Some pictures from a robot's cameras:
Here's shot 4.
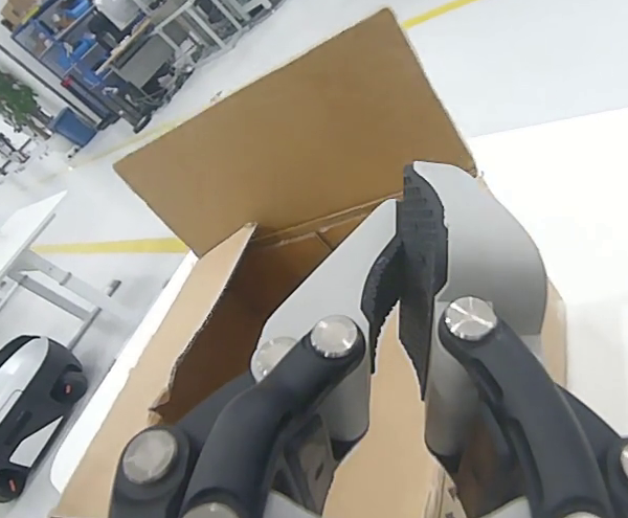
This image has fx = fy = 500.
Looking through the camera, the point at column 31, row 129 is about 595 cm away.
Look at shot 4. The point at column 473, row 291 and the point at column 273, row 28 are 473 cm apart.
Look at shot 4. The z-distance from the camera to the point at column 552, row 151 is 50 cm.
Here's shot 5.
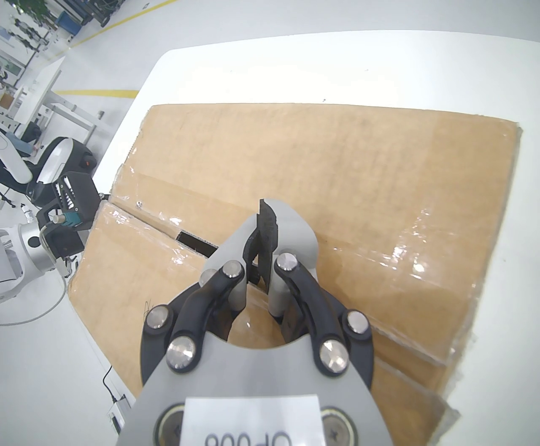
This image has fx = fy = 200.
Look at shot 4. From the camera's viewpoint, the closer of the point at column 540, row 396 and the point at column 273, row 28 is the point at column 540, row 396.
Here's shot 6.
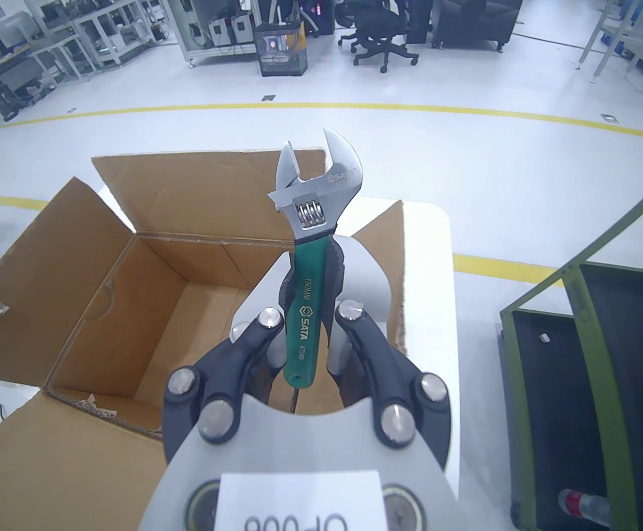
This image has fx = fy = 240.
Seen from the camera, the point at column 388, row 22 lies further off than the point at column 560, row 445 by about 156 cm.
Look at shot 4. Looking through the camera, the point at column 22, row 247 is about 212 cm away.
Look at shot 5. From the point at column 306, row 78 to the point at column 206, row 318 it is 41 cm.
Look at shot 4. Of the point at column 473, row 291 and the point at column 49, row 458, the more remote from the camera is the point at column 49, row 458.
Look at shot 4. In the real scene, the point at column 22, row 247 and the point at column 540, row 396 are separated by 234 cm, point to point.
